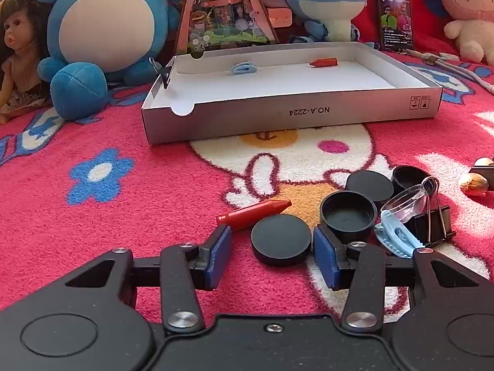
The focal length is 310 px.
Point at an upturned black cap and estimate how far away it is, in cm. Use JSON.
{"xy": [348, 216], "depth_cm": 16.5}
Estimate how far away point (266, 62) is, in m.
0.456
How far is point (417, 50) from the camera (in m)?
0.570
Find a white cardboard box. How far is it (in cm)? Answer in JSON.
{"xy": [292, 113], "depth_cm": 26.5}
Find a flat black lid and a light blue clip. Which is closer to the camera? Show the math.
Flat black lid: at (281, 239), depth ≈ 15.8 cm
Light blue clip: at (243, 68), depth ≈ 42.9 cm
Comparison: 15.8 < 42.9
Closer: flat black lid
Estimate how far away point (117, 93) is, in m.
0.395
